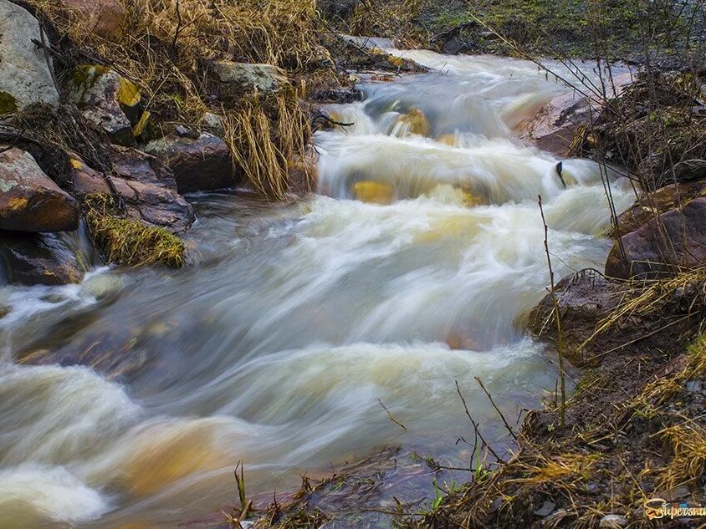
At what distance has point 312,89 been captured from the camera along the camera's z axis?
8.45 m

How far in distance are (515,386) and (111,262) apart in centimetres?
311

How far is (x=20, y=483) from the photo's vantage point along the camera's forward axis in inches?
120

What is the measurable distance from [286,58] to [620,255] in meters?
5.60

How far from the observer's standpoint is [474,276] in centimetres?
513

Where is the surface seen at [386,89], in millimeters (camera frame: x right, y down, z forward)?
(437, -2259, 8914)

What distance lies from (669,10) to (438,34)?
3.83 metres

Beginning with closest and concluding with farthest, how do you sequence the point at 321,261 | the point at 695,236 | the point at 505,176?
the point at 695,236, the point at 321,261, the point at 505,176

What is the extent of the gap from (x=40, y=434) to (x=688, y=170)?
16.8 ft

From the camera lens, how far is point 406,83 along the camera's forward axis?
31.1 feet

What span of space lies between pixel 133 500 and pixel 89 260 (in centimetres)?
254

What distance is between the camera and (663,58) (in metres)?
8.64

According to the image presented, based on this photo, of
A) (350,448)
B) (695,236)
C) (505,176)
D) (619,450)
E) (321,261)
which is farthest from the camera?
(505,176)

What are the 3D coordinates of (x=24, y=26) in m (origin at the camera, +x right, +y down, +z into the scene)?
(-2.67, -1.94, 5.56)

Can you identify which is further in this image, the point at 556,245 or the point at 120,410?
the point at 556,245

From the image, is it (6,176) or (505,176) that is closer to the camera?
(6,176)

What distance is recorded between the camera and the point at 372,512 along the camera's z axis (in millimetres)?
2419

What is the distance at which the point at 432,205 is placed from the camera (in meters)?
6.52

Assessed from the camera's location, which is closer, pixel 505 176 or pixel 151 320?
pixel 151 320

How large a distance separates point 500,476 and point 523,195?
489 centimetres

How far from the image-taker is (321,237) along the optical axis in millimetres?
5946

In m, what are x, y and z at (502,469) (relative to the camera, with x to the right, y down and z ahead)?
(0.47, 0.65, 2.19)

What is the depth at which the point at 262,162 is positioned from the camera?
664 cm
